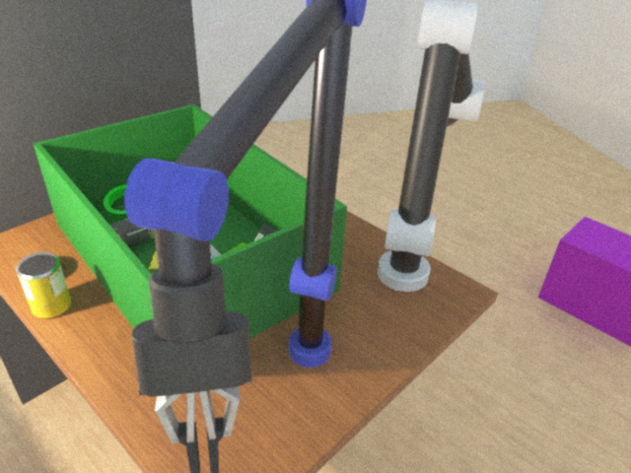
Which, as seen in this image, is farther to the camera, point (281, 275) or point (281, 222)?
point (281, 222)

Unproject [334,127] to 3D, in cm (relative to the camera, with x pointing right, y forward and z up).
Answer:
(2.7, 75.6, 15.4)

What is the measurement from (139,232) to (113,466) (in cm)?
81.0

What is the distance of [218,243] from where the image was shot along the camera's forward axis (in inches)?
50.30

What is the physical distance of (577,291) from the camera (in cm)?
212.5

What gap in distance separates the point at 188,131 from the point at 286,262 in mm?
600

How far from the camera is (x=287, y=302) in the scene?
3.486 ft

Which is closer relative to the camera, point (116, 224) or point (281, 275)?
point (281, 275)

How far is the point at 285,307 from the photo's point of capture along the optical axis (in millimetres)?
1068

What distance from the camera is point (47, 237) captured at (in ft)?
4.182

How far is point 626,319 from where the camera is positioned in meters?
2.028

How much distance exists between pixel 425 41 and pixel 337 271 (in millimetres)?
479

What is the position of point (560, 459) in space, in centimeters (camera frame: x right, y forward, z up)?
(76.3, 166.7, -69.6)

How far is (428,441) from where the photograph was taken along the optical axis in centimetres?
169.8

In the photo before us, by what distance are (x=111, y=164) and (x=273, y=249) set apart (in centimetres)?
59.6

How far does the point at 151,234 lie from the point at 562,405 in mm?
1480

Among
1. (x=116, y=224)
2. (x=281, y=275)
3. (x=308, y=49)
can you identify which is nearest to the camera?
(x=308, y=49)

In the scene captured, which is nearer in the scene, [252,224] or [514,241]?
[252,224]

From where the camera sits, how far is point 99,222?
0.959 m

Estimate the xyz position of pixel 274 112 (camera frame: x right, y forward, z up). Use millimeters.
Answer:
(-42, 547, 126)

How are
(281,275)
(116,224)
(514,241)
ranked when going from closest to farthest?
(281,275) → (116,224) → (514,241)

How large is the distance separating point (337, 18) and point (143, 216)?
362mm

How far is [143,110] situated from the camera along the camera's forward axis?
1591 mm
